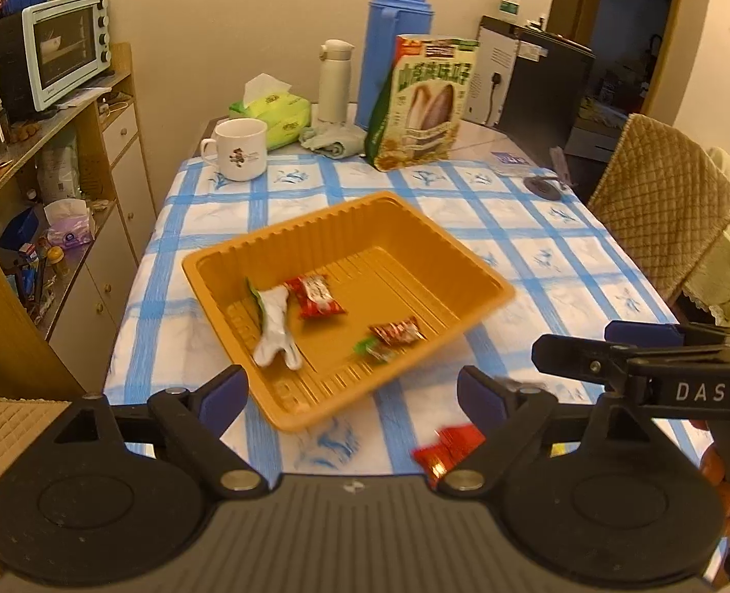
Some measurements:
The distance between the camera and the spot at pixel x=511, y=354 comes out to 397 millimetres.
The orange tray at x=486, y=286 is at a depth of 389 millimetres.
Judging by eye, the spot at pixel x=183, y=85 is 1062 millimetres from the camera.
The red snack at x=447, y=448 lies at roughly 303 millimetres from the camera.
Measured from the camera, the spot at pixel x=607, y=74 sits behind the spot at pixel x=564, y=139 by 1972 millimetres.
